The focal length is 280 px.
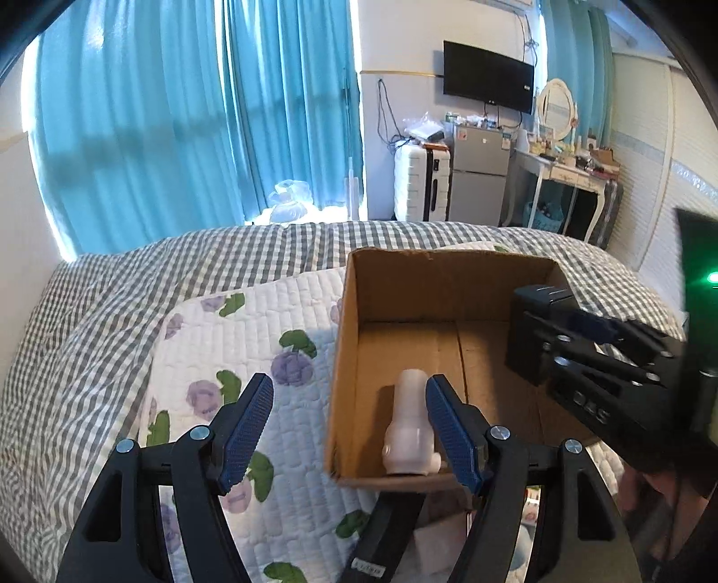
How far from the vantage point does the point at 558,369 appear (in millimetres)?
98

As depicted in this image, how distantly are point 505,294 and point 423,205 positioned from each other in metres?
1.489

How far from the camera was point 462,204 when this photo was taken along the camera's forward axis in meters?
1.588

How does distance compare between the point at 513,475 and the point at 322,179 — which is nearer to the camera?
the point at 513,475

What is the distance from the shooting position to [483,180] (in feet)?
4.801

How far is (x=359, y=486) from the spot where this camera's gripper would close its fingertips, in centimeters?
7.0

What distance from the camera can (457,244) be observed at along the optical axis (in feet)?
1.342

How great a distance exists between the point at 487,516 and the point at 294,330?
29.1 centimetres

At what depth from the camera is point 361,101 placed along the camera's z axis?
58.64 inches

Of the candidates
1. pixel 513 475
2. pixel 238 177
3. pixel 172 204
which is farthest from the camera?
pixel 238 177

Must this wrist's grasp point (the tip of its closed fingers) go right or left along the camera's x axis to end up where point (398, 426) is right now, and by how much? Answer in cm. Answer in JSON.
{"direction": "right", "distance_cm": 4.1}

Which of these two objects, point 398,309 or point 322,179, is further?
point 322,179

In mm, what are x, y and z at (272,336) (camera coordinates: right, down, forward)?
(-88, 34, 313)

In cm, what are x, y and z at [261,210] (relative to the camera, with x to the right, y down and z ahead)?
(-69.3, -77.7, 203.8)

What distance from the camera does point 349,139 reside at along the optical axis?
175.0 centimetres

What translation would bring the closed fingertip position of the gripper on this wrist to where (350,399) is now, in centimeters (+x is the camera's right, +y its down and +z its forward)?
(0.2, 4.3, 9.4)

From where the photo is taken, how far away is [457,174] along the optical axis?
1451 mm

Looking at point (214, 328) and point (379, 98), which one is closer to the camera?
point (214, 328)

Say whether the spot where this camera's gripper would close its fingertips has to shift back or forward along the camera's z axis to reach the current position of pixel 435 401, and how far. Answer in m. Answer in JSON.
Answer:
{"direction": "back", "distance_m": 0.029}

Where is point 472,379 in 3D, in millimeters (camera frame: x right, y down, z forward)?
(132, 77, 268)

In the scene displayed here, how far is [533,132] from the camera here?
1358 millimetres

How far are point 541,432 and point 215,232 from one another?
1.902ft

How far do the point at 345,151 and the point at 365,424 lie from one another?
201.0 centimetres

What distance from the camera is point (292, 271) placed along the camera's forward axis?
0.390 metres

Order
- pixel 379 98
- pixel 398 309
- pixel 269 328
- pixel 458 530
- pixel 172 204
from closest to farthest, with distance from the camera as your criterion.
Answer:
1. pixel 458 530
2. pixel 398 309
3. pixel 269 328
4. pixel 172 204
5. pixel 379 98

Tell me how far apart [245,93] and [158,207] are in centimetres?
118.7

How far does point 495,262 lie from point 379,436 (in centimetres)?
19.7
